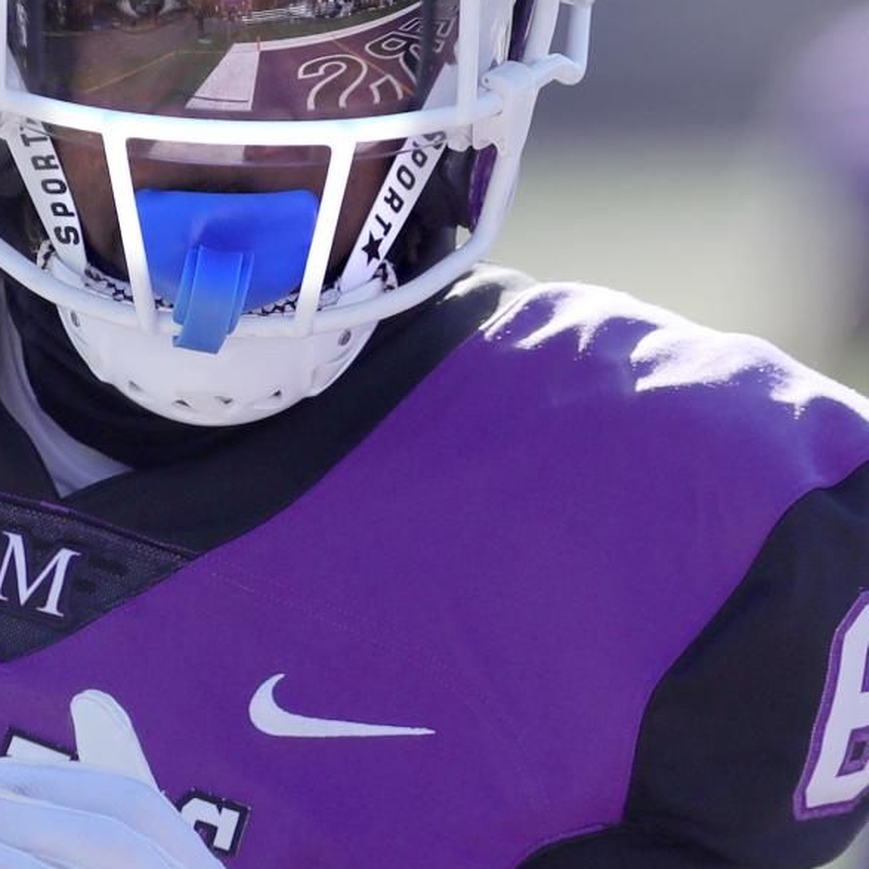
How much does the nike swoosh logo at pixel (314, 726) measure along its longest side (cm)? 6.8 centimeters
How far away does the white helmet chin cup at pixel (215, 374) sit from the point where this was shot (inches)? 45.6 inches
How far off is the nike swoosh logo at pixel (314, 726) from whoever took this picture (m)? 1.156 meters
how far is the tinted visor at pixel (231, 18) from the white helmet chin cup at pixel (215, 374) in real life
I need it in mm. 130 millimeters
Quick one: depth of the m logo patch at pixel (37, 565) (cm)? 120.2 centimeters
